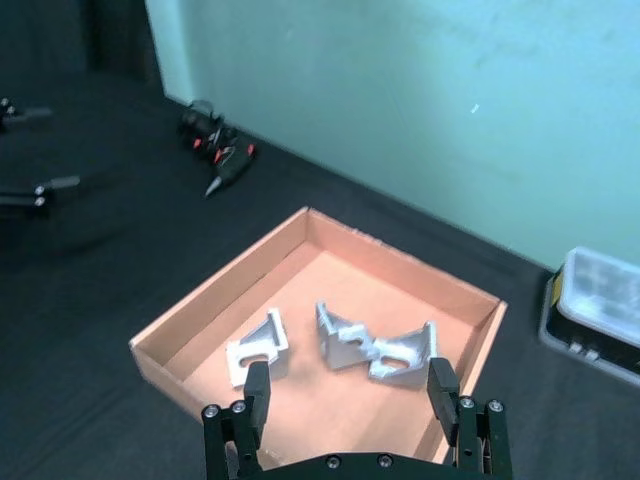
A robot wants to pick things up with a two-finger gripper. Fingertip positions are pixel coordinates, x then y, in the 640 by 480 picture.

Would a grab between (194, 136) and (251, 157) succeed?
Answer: No

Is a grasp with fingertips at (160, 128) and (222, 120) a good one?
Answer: No

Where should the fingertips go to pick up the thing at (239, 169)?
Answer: [[187, 152], [254, 141]]

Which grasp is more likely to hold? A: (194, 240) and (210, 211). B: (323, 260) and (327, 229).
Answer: B

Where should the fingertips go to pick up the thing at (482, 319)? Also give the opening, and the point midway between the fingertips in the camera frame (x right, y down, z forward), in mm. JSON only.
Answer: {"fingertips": [[436, 392], [475, 417]], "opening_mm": 30, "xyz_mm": [97, 116, 277]}

